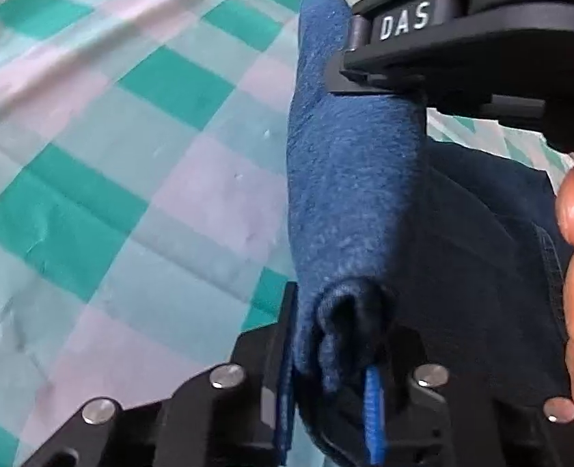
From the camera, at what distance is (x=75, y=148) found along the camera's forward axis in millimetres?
162

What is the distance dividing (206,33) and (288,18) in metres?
0.101

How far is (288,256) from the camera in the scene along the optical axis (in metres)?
0.186

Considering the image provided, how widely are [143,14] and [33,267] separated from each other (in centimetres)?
18.3

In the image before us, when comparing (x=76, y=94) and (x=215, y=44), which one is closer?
(x=76, y=94)

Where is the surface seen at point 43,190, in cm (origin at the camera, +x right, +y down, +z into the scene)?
(-9.6, -1.4, 14.4)

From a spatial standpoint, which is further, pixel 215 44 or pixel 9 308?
pixel 215 44

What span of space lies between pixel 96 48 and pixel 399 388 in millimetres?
218

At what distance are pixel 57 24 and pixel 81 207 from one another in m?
0.129

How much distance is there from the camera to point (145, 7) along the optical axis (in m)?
0.237

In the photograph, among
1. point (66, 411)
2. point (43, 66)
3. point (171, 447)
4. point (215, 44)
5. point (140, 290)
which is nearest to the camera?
point (171, 447)

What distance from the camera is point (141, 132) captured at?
184 mm

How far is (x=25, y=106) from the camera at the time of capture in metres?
0.158

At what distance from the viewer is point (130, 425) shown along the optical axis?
7.4cm

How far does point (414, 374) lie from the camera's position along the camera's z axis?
80 mm

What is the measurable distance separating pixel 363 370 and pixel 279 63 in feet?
0.777

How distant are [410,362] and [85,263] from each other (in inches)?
4.47

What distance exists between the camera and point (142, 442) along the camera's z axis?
0.071 metres

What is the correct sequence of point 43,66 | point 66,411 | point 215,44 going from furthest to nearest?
1. point 215,44
2. point 43,66
3. point 66,411

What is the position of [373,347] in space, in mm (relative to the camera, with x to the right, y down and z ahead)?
(18, 25, 88)

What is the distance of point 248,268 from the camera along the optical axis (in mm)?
173

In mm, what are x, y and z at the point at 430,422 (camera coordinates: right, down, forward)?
(26, 37, 71)

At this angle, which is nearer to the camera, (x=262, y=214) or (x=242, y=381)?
(x=242, y=381)
